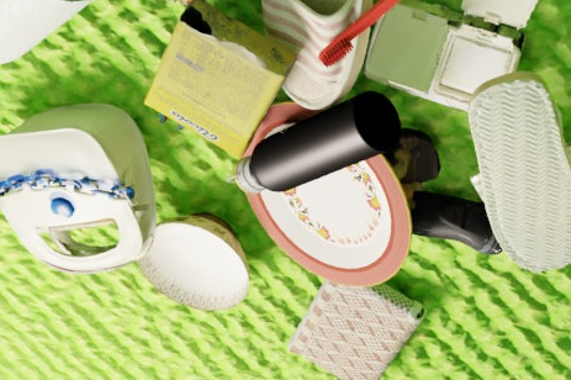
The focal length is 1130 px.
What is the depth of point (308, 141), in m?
1.131
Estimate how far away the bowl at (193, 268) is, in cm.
136.2
